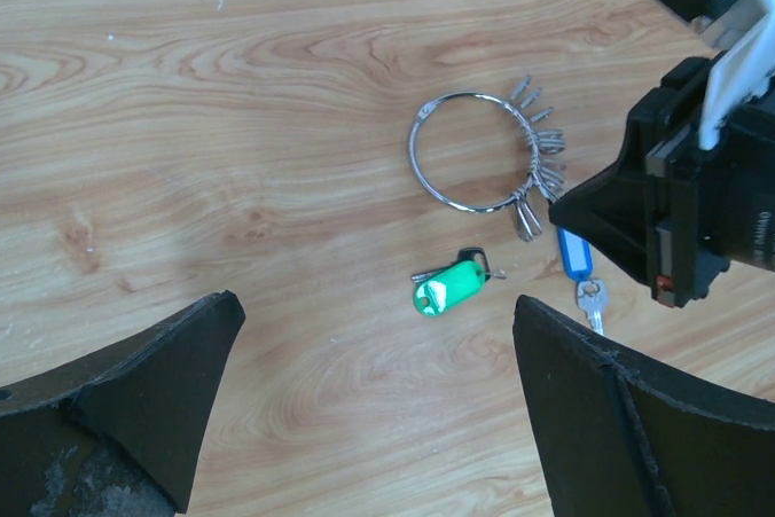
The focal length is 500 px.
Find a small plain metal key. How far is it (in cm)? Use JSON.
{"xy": [593, 296], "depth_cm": 33.8}
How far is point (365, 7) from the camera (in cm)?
32.0
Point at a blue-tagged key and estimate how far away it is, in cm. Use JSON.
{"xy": [577, 253], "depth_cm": 33.6}
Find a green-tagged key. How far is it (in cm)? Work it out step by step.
Pixel: (452, 284)
Opposite edges: (448, 267), (465, 300)
Size in the image = sqrt((465 - 448)^2 + (300 - 267)^2) = 37 px
Physical size ≈ 2.3 cm
Depth = focal length * physical size / size in the image = 500 * 2.3 / 37 = 31.1 cm
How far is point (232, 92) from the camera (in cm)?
29.0
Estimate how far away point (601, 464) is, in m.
0.092
